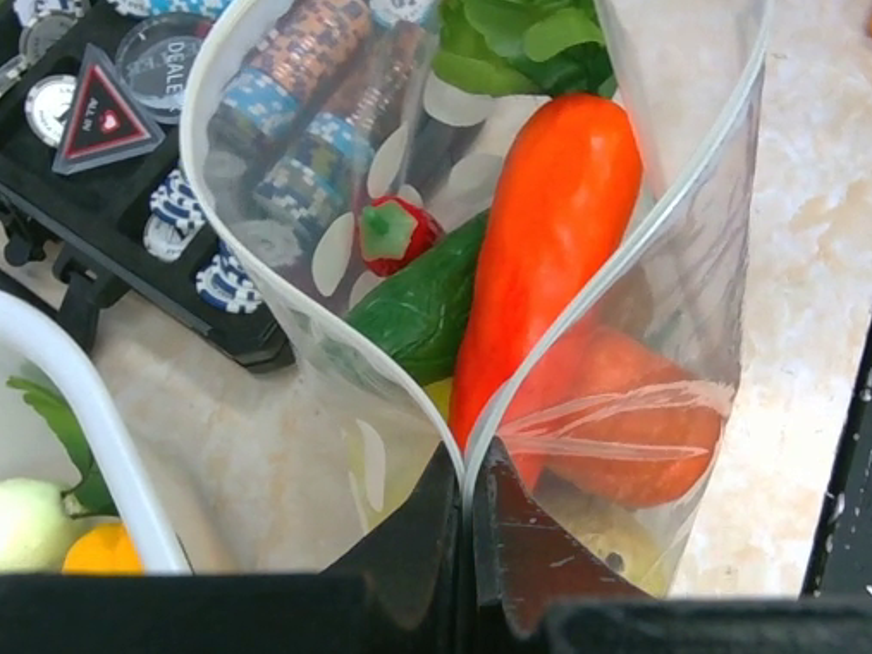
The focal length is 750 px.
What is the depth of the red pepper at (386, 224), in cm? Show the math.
Actual span ≈ 1.9 cm
Endpoints: (372, 204), (413, 259)
Apparent span = √((413 - 372)² + (259 - 204)²) = 69 px
Distance from the camera = focal length · actual span / apparent span = 750 · 1.9 / 69 = 20.7 cm
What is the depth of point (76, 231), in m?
0.375
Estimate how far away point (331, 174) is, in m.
0.199
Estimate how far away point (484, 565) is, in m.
0.085
